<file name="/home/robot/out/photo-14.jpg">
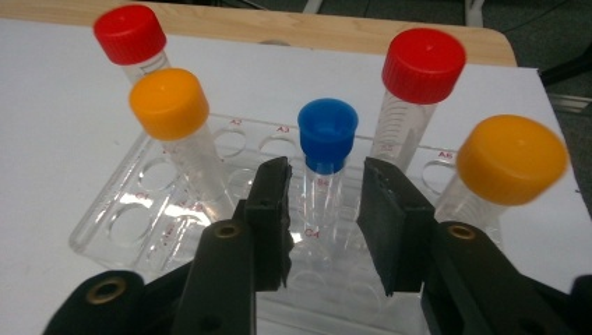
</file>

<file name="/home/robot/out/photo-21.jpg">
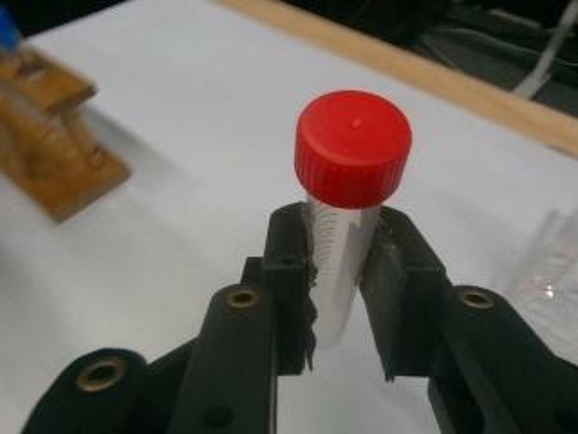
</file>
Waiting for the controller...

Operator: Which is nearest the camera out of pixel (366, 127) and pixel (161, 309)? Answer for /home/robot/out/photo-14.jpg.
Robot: pixel (161, 309)
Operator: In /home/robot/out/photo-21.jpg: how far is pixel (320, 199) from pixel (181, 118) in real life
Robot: roughly 33.5 cm
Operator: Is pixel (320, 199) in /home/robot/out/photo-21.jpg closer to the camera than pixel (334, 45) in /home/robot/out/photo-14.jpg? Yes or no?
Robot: yes
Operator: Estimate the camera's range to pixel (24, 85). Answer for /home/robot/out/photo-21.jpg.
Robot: roughly 25.7 cm
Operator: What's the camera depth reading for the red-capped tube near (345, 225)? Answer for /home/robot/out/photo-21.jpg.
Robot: roughly 7.6 cm
